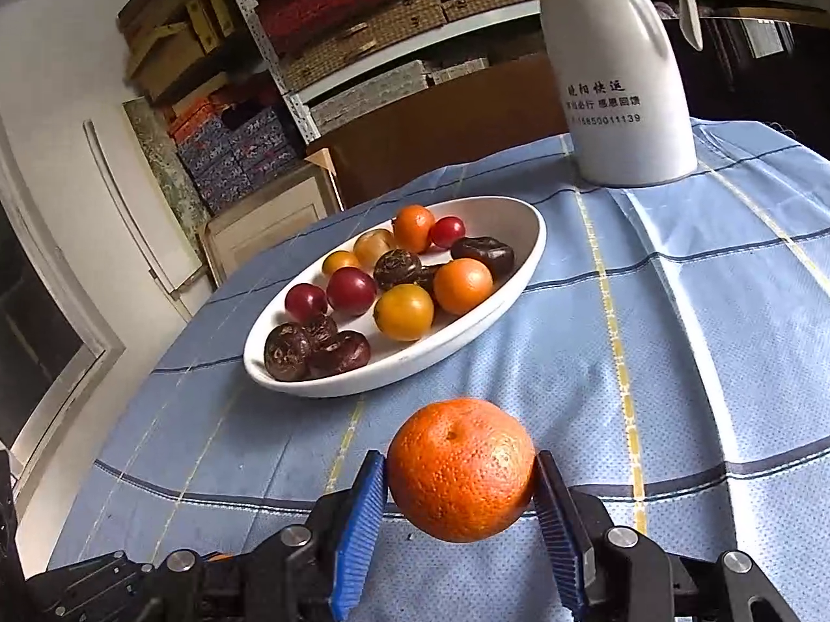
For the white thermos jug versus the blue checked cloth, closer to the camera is the blue checked cloth.
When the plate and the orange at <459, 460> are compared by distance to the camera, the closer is the orange.
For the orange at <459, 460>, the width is 0.042 metres.
